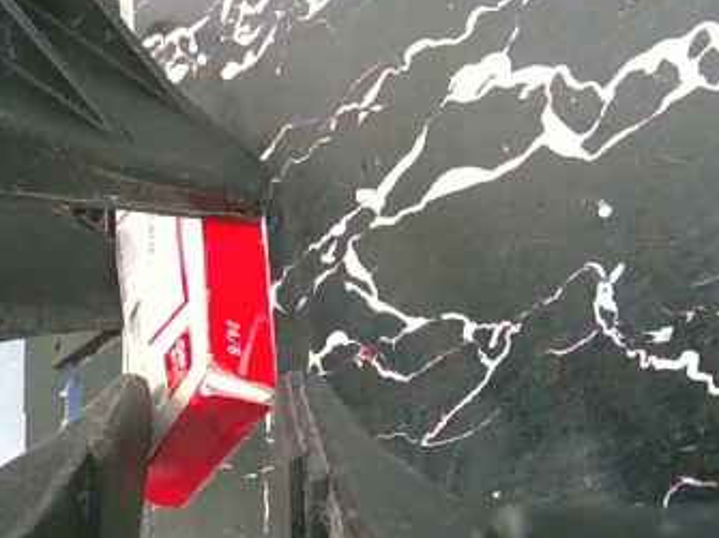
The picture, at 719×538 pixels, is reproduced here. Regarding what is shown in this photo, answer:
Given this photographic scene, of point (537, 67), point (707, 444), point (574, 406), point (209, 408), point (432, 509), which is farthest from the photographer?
point (537, 67)

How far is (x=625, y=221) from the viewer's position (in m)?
0.193

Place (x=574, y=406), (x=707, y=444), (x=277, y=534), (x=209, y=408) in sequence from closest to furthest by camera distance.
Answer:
(x=209, y=408), (x=707, y=444), (x=574, y=406), (x=277, y=534)

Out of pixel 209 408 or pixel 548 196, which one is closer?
pixel 209 408

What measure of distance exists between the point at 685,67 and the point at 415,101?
82 millimetres

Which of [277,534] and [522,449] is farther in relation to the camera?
[277,534]

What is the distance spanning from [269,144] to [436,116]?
3.22 inches

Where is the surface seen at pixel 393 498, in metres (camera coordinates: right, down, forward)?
(0.003, 0.024, 0.088)

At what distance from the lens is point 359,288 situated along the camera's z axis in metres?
0.254

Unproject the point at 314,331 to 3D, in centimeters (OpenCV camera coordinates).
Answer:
(-1.5, 2.0, 26.6)

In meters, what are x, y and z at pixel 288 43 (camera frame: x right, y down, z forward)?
(-0.026, -0.082, 0.309)

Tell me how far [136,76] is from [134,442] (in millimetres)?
81

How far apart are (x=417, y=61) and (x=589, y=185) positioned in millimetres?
76

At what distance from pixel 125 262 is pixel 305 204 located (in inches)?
4.42

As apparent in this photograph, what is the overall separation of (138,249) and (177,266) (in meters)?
0.020

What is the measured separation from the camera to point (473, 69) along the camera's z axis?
23.7cm

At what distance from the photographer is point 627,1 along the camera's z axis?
8.04 inches

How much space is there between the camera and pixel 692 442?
173 millimetres

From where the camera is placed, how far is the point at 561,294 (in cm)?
20.2

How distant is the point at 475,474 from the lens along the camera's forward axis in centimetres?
20.9

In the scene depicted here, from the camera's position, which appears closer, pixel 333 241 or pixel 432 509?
pixel 432 509

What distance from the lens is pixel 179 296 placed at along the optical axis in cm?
15.3

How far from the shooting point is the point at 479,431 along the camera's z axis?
211 millimetres
